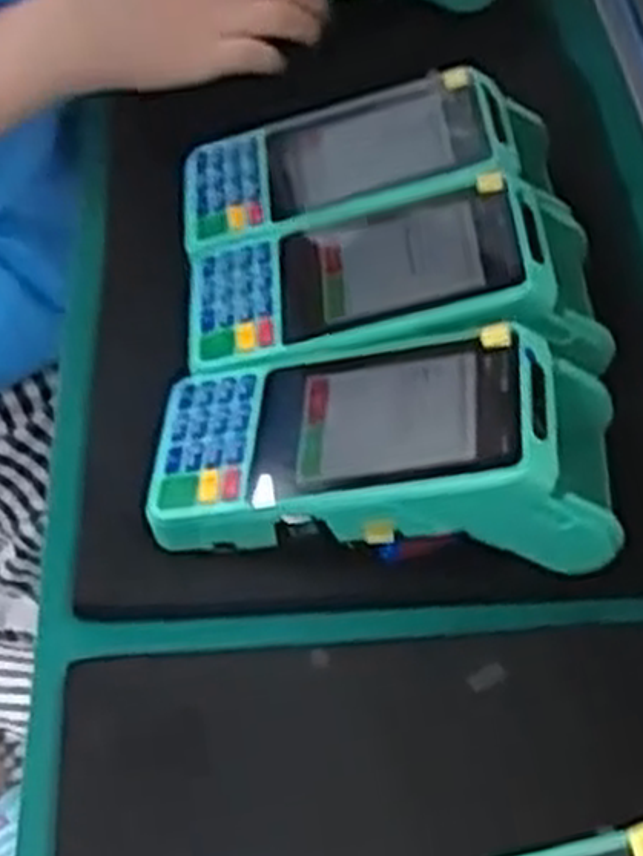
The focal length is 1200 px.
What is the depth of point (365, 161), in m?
0.530
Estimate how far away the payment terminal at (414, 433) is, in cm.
45.2
